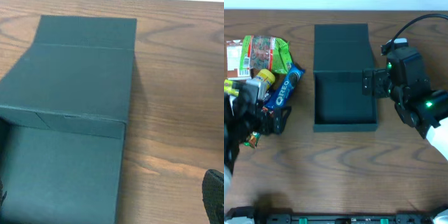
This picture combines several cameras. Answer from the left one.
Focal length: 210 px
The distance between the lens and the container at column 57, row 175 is 31 cm.
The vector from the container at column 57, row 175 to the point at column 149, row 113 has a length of 18 cm.
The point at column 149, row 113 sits 34 cm from the camera.
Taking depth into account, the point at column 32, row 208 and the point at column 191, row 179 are 23 cm apart.
